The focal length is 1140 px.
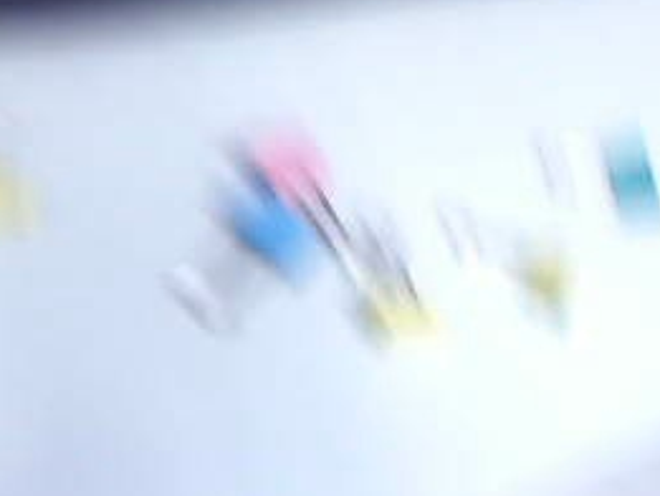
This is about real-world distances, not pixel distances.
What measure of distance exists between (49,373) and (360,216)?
0.120m

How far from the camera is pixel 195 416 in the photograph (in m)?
0.312

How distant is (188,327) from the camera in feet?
1.076

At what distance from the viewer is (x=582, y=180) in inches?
17.13

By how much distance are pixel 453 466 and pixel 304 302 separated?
0.066 metres

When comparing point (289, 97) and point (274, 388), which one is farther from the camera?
point (289, 97)

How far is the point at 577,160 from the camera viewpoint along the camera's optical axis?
442 mm

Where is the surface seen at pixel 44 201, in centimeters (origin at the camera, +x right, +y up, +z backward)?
(-8.1, 1.3, -33.3)

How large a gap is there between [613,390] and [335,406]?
105 millimetres

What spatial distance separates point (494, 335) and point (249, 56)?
5.07 inches

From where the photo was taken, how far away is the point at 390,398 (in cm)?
34.1

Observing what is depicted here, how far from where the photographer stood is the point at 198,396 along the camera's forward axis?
316 millimetres

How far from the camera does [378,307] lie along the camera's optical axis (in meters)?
0.359

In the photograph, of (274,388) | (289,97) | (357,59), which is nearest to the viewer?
(274,388)

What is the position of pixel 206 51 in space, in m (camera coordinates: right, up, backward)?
(-0.042, 0.067, -0.395)

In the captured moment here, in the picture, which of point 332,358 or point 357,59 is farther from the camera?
point 357,59

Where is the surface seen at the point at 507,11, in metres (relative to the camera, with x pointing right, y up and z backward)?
(0.075, 0.100, -0.482)

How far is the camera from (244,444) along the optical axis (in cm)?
31.2

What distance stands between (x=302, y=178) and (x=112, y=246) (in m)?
0.073

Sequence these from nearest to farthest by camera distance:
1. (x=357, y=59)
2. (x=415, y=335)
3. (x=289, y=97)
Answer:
(x=415, y=335) → (x=289, y=97) → (x=357, y=59)

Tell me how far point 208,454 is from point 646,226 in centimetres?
21.1

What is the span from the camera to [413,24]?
0.451 metres

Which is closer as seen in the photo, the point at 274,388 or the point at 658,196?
the point at 274,388
